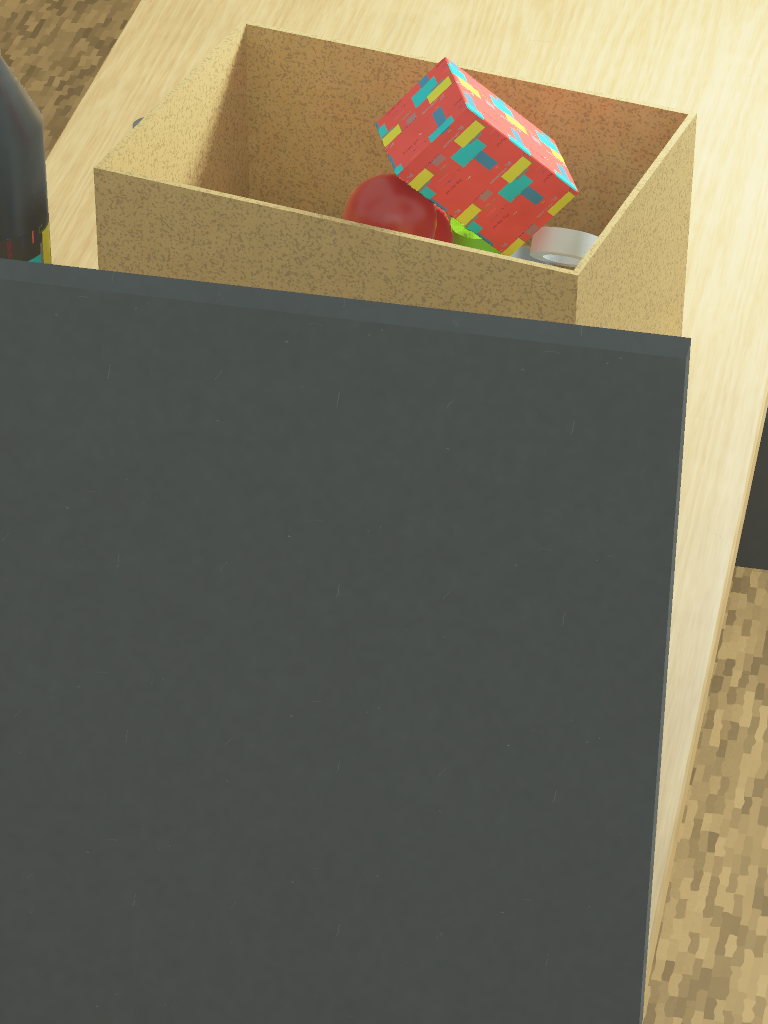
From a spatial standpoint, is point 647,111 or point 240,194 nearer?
point 647,111

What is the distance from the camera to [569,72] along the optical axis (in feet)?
10.01

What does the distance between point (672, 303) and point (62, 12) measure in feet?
8.93

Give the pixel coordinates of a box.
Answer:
[476, 157]

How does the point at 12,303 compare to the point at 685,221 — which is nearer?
the point at 12,303

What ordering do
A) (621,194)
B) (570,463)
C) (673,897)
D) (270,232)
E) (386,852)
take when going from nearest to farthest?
(570,463) → (386,852) → (270,232) → (621,194) → (673,897)

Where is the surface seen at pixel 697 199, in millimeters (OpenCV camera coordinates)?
(269, -268, 2862)

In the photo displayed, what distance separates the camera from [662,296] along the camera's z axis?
2.56m

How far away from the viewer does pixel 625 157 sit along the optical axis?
8.434 feet

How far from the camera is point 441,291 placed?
2.39m

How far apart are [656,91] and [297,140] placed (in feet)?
1.54

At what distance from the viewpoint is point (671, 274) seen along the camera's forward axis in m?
2.57

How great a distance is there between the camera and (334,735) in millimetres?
1849

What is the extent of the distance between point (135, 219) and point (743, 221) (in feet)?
2.01

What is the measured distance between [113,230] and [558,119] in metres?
0.36

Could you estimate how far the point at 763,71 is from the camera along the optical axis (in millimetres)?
3055

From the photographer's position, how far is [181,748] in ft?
6.16

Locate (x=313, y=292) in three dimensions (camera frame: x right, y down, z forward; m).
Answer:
(-0.051, -0.160, 2.435)
